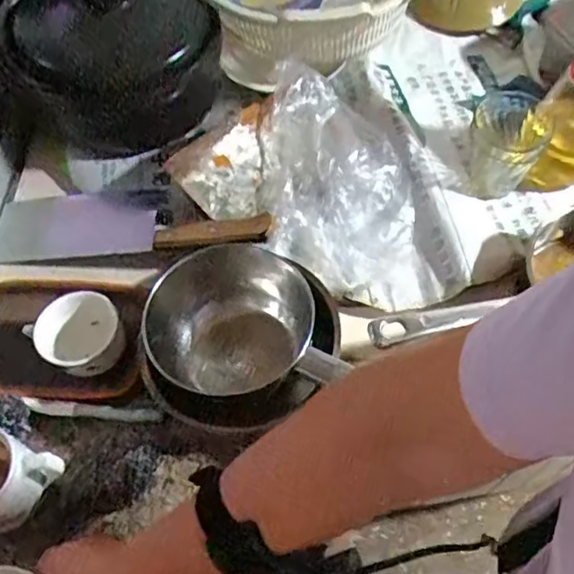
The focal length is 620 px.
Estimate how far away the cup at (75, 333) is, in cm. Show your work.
Edges: (44, 360), (117, 309)
Actual size ≈ 8.2 cm
Apparent size = sqrt((117 - 44)^2 + (360 - 309)^2) = 89 px
Distance = focal length * actual size / apparent size = 620 * 8.2 / 89 = 57.1 cm
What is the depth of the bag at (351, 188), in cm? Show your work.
Edges: (299, 65), (388, 312)
Actual size ≈ 27.7 cm
Apparent size = sqrt((388 - 299)^2 + (312 - 65)^2) = 263 px
Distance = focal length * actual size / apparent size = 620 * 27.7 / 263 = 65.3 cm
